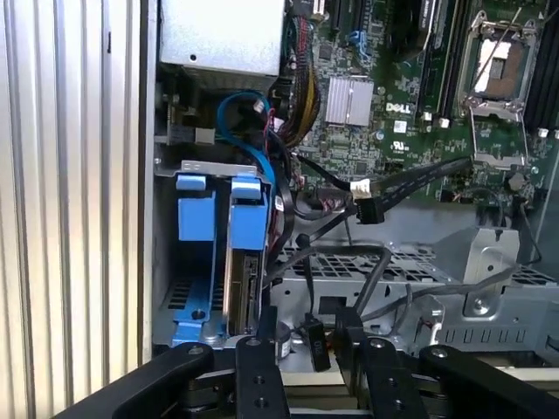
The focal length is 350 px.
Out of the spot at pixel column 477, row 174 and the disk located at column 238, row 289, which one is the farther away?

The spot at pixel column 477, row 174.

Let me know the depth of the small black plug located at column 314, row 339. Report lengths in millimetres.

Approx. 164 mm.

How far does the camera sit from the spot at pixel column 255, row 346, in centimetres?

Approx. 10.9 cm.

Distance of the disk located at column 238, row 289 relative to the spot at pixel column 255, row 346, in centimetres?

Approx. 10.6 cm.

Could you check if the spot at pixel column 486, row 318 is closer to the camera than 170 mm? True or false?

False.

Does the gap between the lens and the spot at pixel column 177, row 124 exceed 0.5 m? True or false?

False.

